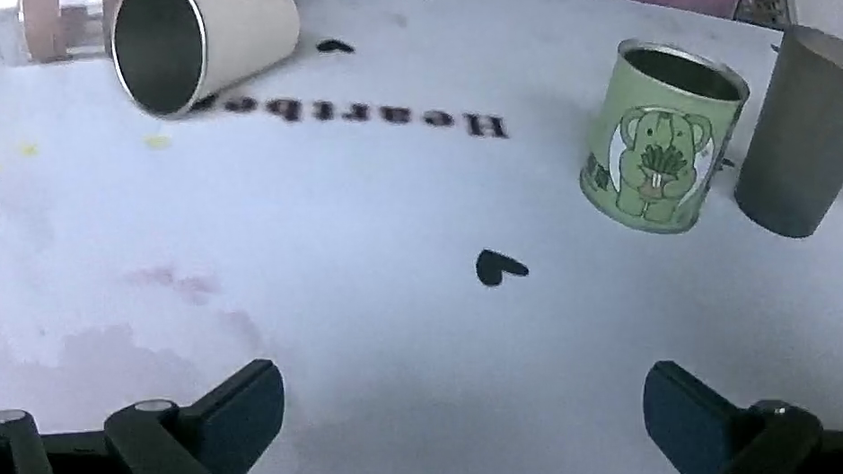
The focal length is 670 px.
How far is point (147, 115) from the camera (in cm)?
35.2
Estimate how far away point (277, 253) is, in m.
0.281
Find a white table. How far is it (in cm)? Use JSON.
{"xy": [376, 260], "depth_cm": 28.8}
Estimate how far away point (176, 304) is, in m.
0.245
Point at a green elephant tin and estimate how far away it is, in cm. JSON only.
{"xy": [663, 135], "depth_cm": 31.4}
